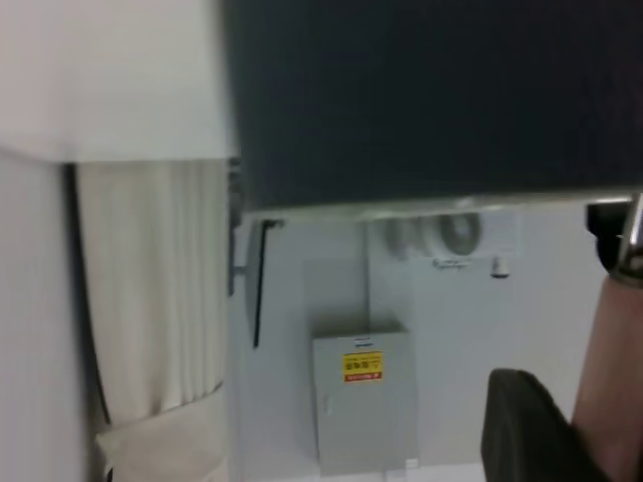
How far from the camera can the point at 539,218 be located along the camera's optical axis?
2.465m

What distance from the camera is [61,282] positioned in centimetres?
67.5

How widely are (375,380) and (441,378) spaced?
27.8 centimetres

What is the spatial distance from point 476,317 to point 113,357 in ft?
6.564

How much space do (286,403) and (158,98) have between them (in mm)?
2329

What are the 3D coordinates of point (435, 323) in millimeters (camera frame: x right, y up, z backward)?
(490, -320, -2514)

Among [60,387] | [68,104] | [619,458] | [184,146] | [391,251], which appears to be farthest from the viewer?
[391,251]

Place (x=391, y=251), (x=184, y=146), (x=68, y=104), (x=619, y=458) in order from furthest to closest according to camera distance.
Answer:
(x=391, y=251) > (x=184, y=146) > (x=68, y=104) > (x=619, y=458)

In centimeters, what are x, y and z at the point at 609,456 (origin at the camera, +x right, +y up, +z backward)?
(5.6, -4.0, -11.7)

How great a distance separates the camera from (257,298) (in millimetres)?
1495

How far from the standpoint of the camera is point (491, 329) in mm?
2521

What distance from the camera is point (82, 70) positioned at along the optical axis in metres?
0.299

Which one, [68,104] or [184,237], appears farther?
[184,237]

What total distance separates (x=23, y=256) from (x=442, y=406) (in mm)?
2233

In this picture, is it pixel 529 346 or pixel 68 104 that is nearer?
pixel 68 104

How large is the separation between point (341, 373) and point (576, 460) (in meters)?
2.475

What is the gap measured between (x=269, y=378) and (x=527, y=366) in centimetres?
107.1

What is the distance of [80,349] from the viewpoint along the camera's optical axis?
0.729m

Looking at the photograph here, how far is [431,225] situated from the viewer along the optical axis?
225.9 centimetres

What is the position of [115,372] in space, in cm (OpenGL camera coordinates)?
(-24.1, -15.1, -73.6)

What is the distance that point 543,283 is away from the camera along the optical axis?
2.499 meters

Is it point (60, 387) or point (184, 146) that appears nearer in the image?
point (184, 146)

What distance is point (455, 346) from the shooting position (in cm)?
252.7
